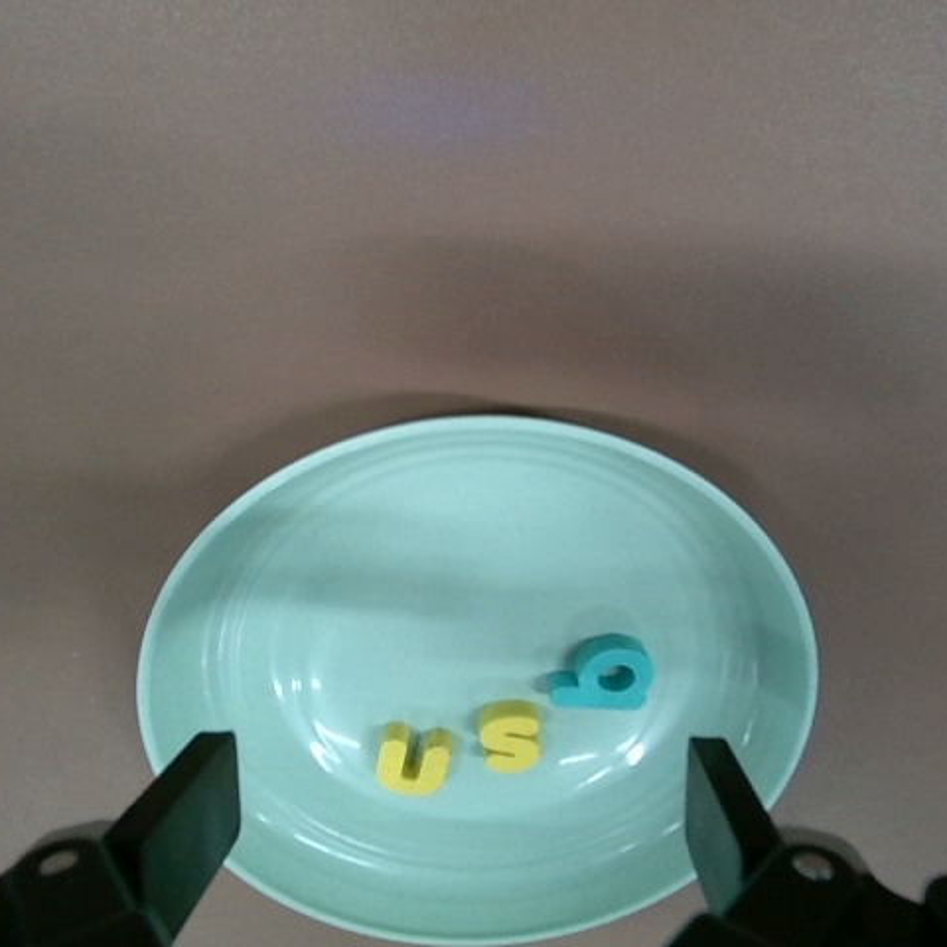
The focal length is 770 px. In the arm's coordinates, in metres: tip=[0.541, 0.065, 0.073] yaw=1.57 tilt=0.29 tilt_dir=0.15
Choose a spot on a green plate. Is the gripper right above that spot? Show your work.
Green plate: pixel (425, 567)
Where the gripper would land: (470, 582)
Error right in the picture ≈ -0.014 m
Error up in the picture ≈ 0.006 m
Picture right, in the arm's axes = (cos(yaw), sin(yaw)) = (cos(1.57), sin(1.57)) = (0.001, 1.000)
Picture up, in the arm's axes = (-sin(yaw), cos(yaw)) = (-1.000, 0.001)
Move = error right × picture right + error up × picture up = -0.014 × (0.001, 1.000) + 0.006 × (-1.000, 0.001) = (-0.006, -0.014) m
Target = tip + move = (0.541, 0.065) + (-0.006, -0.014) = (0.535, 0.051) m
Distance to move = √((-0.006)² + (-0.014)²) = 0.015 m
Lined up (within 0.02 m)? 0.015 < 0.02, so yes
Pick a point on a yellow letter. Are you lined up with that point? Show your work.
Yellow letter: pixel (508, 721)
Where the gripper would land: (470, 582)
Error right in the picture ≈ 0.010 m
Error up in the picture ≈ -0.048 m
Picture right, in the arm's axes = (cos(yaw), sin(yaw)) = (cos(1.57), sin(1.57)) = (0.001, 1.000)
Picture up, in the arm's axes = (-sin(yaw), cos(yaw)) = (-1.000, 0.001)
Move = error right × picture right + error up × picture up = 0.010 × (0.001, 1.000) + (-0.048) × (-1.000, 0.001) = (0.048, 0.010) m
Target = tip + move = (0.541, 0.065) + (0.048, 0.010) = (0.589, 0.075) m
Distance to move = √(0.048² + 0.010²) = 0.049 m
Lined up (within 0.02 m)? 0.049 ≥ 0.02, so no
